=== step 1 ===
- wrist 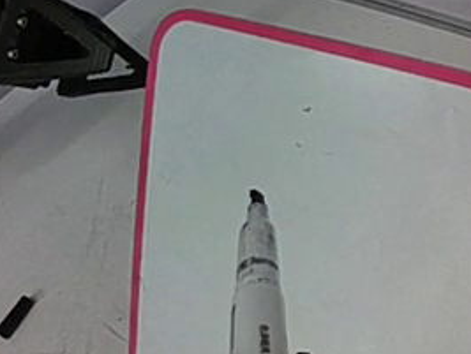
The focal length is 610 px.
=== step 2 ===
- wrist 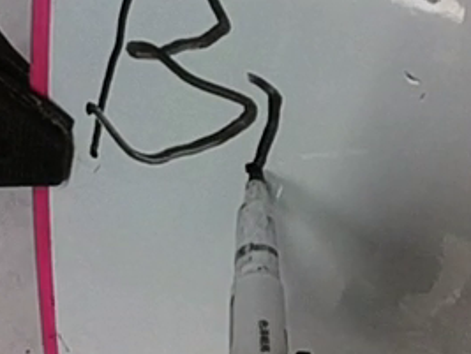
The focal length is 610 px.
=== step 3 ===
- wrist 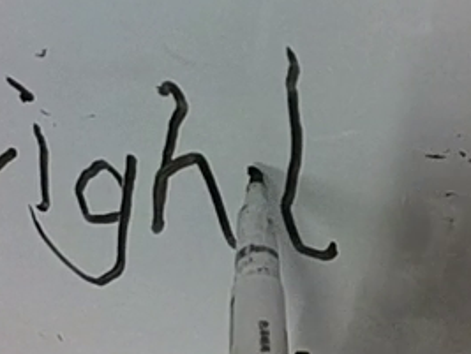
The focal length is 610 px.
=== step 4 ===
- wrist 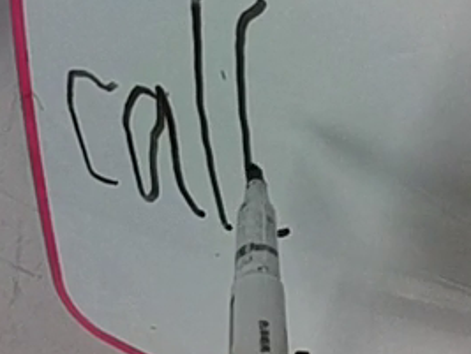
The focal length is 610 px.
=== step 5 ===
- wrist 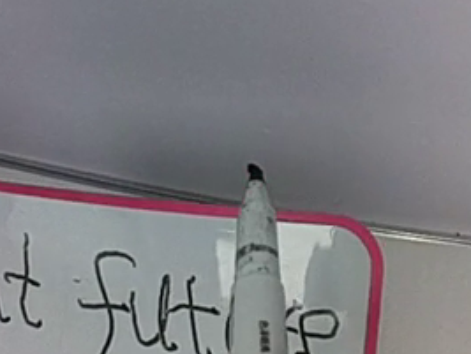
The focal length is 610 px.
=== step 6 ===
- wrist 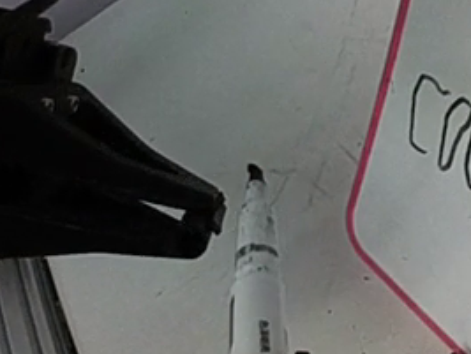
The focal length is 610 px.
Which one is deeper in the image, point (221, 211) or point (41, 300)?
point (41, 300)
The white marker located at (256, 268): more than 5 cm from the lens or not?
yep
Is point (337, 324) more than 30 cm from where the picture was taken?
yep
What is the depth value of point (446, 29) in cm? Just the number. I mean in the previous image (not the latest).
53.5
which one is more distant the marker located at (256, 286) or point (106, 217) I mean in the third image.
point (106, 217)
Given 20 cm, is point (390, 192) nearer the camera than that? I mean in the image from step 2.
yep
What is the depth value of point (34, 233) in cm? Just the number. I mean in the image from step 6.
18.5
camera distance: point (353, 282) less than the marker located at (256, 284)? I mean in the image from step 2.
nope
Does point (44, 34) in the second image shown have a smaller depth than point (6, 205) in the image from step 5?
yep
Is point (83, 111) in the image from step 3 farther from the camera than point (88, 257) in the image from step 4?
nope
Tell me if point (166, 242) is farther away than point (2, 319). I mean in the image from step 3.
nope
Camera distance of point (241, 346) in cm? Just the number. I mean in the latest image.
9.5
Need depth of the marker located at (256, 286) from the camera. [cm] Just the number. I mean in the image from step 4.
10.7
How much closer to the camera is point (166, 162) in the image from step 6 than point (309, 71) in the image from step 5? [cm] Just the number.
40.2
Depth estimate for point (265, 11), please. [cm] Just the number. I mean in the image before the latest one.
59.2
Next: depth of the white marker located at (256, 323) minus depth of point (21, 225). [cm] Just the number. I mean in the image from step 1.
-46.9
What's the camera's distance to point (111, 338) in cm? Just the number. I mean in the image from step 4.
26.8
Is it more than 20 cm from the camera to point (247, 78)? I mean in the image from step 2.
nope
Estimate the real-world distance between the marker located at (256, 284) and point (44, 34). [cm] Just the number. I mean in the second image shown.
8.2
